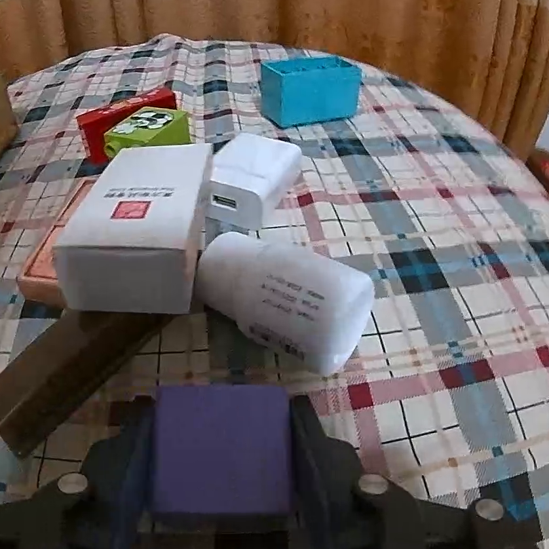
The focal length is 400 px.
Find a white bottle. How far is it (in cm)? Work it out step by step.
Pixel: (292, 299)
Endpoints: (260, 343), (302, 247)
Apparent size = sqrt((302 - 260)^2 + (343 - 247)^2) = 105 px
Physical size: about 3.3 cm
Depth = focal length * physical size / apparent size = 400 * 3.3 / 105 = 12.6 cm
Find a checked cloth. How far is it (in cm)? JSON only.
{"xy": [470, 390], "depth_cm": 11.7}
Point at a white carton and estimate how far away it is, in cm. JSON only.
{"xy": [128, 249], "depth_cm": 10.9}
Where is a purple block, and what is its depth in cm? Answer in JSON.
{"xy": [219, 438], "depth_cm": 10.2}
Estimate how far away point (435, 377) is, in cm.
12.3
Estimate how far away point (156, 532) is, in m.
0.10
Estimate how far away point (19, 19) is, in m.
0.49
